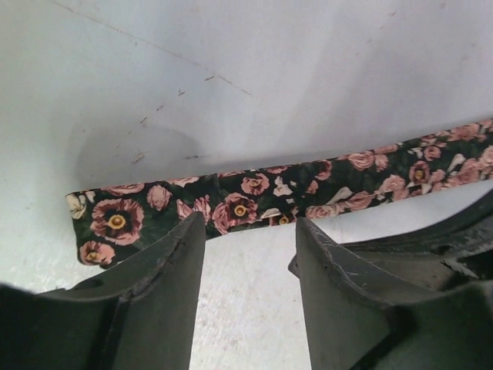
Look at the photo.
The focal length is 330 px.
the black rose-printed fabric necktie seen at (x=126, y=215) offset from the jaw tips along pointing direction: 0.6 centimetres
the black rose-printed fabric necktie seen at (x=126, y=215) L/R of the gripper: left
